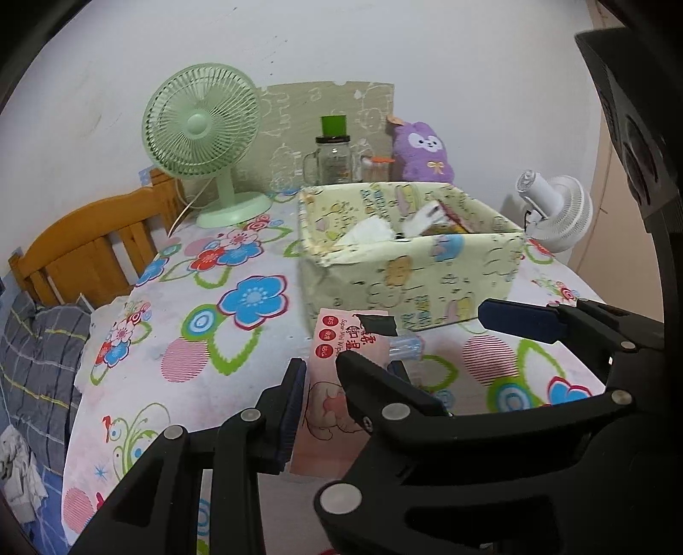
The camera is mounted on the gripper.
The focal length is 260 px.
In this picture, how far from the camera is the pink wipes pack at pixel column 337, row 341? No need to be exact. About 5 inches
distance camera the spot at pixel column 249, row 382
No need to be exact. About 8 inches
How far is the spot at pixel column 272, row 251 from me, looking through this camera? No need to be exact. About 15 inches
